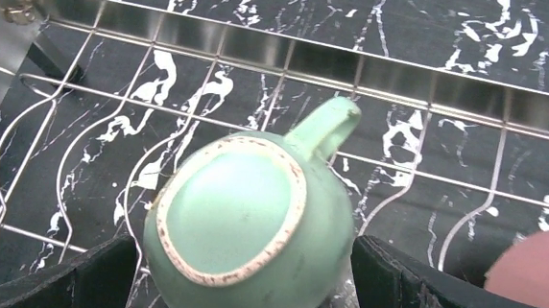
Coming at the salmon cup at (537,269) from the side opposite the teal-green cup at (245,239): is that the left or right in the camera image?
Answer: right
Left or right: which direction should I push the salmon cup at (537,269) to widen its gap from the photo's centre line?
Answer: right
